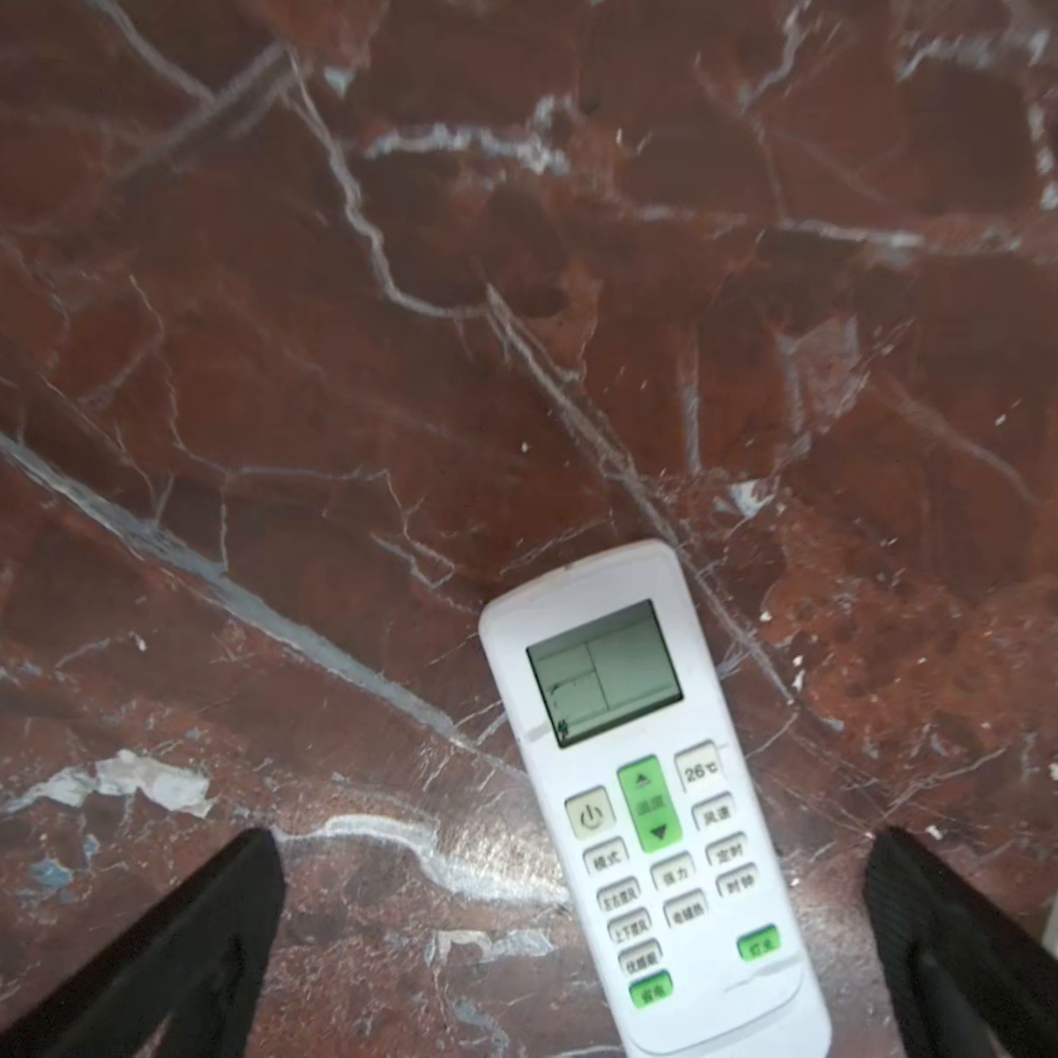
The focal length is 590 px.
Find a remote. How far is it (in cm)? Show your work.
Pixel: (644, 787)
Endpoints: (558, 857), (753, 791)
Size in the image = √((753 - 558)² + (857 - 791)²) = 206 px
Physical size ≈ 5.4 cm
Distance from the camera = focal length · physical size / size in the image = 590 · 5.4 / 206 = 15.5 cm
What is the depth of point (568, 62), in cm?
16.4
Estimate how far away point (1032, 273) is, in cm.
17.3
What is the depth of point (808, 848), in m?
0.18
